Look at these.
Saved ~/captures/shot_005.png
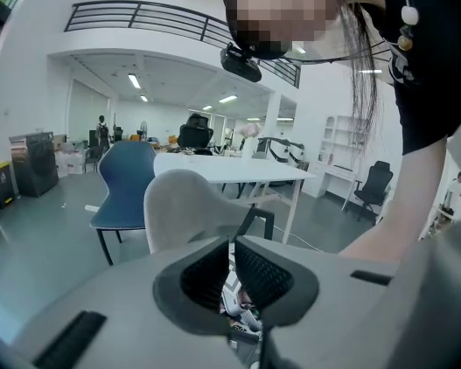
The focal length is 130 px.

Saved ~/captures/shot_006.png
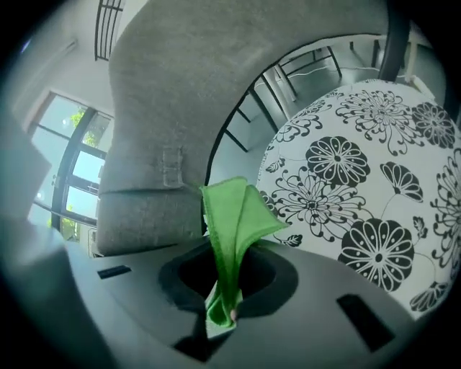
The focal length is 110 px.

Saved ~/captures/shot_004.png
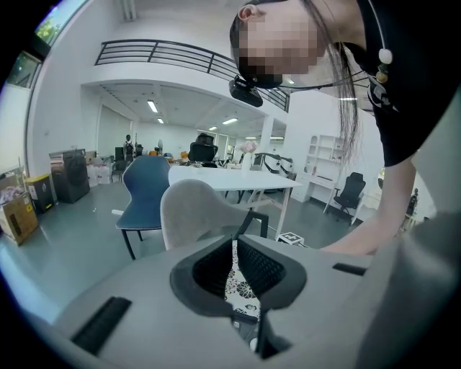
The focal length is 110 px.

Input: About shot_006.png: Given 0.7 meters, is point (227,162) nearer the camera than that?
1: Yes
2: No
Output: 2
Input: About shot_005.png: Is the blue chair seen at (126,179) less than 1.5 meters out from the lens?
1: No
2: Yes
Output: 2
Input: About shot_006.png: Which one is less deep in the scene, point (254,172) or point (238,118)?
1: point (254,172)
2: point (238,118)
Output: 1
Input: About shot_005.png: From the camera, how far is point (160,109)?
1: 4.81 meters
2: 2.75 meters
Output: 1
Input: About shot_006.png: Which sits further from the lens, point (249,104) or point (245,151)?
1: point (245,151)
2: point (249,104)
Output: 2
